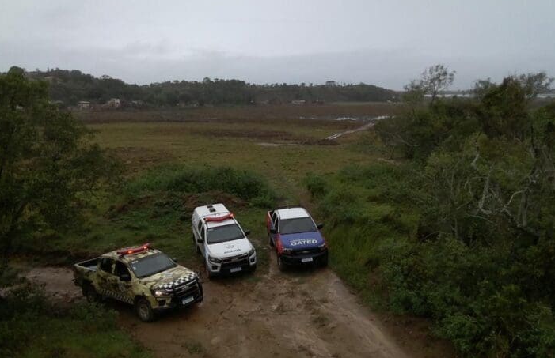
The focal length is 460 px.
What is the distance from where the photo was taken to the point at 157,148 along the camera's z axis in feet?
150

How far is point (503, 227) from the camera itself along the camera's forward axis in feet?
32.9

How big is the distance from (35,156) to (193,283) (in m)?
5.39

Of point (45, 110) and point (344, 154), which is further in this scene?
point (344, 154)

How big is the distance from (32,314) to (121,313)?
85.6 inches

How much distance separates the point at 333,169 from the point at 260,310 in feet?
69.6

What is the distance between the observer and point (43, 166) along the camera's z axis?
1189 cm

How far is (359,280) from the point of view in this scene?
526 inches

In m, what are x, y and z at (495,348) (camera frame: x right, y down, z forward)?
(3.98, 3.11, 8.43)

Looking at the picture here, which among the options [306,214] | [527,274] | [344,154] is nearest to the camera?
[527,274]

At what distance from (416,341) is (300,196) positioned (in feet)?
49.2

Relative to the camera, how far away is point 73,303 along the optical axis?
44.1 ft

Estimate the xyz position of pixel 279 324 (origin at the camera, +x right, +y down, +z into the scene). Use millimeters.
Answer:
(57, 3610, 11349)

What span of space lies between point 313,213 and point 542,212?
12.1m

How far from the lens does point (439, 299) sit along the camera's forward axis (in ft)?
33.8

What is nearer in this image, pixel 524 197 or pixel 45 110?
pixel 524 197

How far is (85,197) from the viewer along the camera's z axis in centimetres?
1348

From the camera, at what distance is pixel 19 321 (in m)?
10.8

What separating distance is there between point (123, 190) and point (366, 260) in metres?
14.2

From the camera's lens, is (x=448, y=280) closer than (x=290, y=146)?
Yes

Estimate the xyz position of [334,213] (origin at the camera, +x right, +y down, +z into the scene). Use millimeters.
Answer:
(2295, 1403, 18439)

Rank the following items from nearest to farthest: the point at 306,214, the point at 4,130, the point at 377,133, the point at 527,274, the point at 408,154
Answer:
the point at 527,274 → the point at 4,130 → the point at 306,214 → the point at 408,154 → the point at 377,133

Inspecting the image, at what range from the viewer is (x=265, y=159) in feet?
126
